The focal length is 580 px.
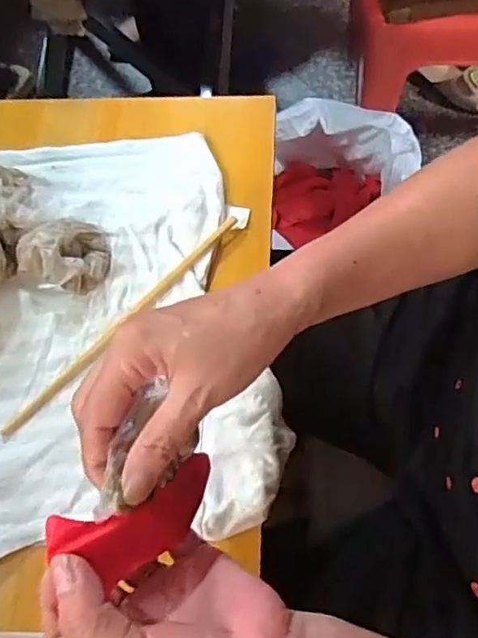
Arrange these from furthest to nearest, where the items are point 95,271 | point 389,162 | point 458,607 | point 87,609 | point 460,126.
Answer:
1. point 460,126
2. point 389,162
3. point 95,271
4. point 458,607
5. point 87,609

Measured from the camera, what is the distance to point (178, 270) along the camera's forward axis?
0.457 m

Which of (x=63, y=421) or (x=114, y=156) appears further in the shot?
(x=114, y=156)

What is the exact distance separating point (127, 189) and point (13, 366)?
0.529 ft

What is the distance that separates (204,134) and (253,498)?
0.983 feet

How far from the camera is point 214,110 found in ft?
1.646

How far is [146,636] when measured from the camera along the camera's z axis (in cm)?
27.3

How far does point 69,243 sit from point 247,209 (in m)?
0.140

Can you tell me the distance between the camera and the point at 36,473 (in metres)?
0.434

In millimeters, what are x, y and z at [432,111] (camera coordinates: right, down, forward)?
(370, -399, 1018)

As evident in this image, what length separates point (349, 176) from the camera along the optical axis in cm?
94.8

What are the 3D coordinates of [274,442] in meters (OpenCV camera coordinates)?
(0.028, 0.083, 0.418)

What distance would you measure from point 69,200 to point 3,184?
0.049 m

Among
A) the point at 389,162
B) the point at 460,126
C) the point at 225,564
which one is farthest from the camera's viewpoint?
the point at 460,126

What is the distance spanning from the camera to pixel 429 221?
0.331 m

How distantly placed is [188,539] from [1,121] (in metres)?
0.424

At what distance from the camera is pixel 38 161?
0.512 m

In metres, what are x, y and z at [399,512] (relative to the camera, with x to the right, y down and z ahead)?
(0.138, 0.159, 0.491)

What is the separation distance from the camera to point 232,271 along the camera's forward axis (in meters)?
0.460

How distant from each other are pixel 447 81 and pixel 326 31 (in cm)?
27.6

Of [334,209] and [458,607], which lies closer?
[458,607]

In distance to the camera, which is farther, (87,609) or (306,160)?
(306,160)

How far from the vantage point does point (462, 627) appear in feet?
1.284
